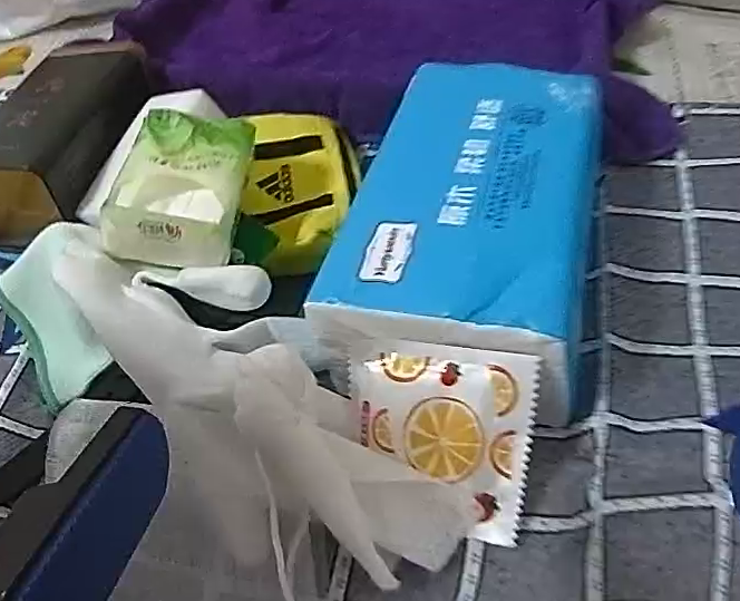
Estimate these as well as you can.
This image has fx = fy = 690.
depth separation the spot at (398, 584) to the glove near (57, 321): 67 millimeters
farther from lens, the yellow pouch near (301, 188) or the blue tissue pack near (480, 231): the yellow pouch
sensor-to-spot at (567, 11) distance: 432 millimeters
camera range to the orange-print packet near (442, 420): 220 millimeters
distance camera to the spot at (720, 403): 230 millimeters
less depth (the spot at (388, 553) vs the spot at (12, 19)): the spot at (388, 553)
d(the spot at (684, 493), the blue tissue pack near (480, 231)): 114 millimeters
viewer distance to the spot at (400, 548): 211 millimeters
